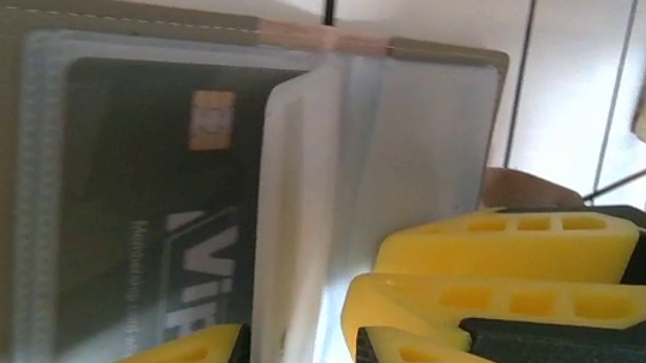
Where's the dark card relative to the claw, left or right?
Left

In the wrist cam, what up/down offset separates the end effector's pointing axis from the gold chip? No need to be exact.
Up 3 centimeters

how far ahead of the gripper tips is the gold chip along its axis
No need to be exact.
3 centimeters

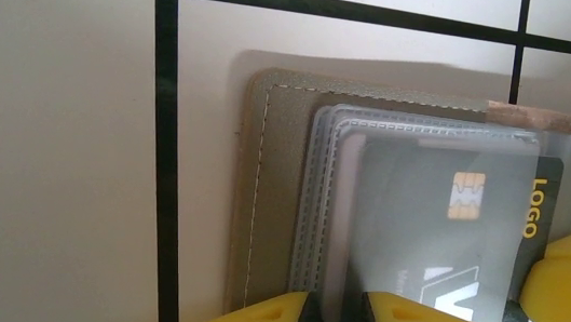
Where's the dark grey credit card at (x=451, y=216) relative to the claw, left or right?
Right

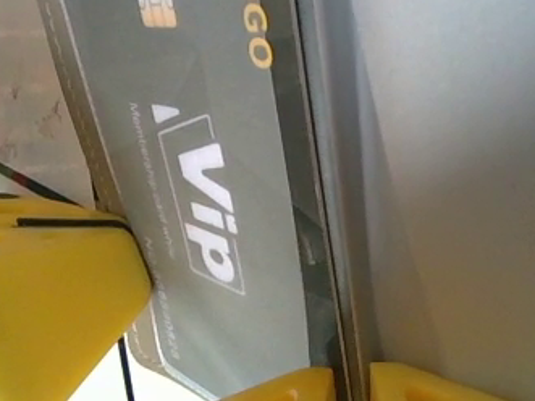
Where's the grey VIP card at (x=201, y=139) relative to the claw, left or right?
Left

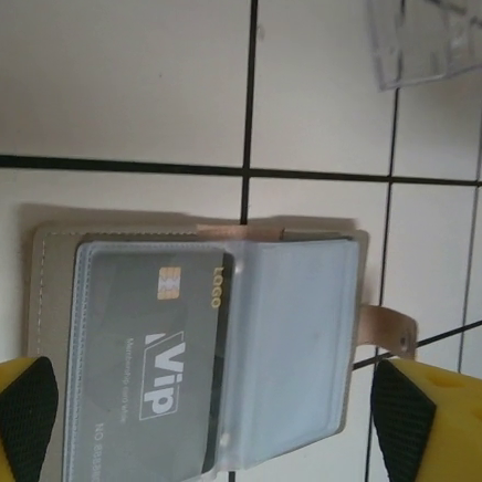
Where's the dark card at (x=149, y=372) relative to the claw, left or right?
Left

